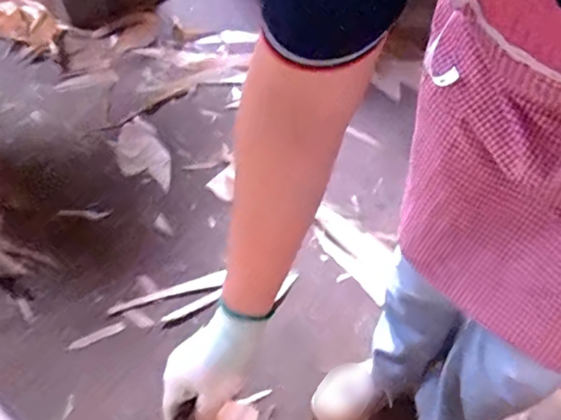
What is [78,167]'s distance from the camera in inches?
55.50

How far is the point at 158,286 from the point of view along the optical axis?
1202 mm

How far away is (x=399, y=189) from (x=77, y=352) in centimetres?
88.6

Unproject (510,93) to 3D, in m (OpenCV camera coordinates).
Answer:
(0.236, -0.120, 0.537)

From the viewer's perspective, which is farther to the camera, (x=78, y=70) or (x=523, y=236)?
(x=78, y=70)

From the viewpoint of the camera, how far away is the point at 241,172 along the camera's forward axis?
42.0cm

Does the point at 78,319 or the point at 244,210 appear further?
the point at 78,319

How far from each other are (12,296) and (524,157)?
1.092 metres

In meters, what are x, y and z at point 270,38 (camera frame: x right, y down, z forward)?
(-0.007, -0.115, 0.353)

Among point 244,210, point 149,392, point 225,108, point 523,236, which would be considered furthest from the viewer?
point 225,108

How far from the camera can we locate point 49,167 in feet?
4.583

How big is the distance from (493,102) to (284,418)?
28.90 inches

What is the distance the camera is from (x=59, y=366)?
1065 mm

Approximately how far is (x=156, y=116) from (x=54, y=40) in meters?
0.548

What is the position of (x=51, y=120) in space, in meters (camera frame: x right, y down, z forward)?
(-0.679, -0.266, 1.558)

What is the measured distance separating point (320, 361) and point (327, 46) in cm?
88.8

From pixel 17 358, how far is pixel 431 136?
940mm

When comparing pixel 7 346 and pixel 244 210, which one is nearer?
pixel 244 210

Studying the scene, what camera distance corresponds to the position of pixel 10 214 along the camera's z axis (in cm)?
128.1

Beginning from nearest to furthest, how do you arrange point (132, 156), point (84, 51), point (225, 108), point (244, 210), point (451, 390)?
point (244, 210) < point (451, 390) < point (132, 156) < point (225, 108) < point (84, 51)

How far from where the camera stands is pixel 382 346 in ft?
3.079

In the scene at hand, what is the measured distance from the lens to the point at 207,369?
18.59 inches

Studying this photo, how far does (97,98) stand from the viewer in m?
1.625
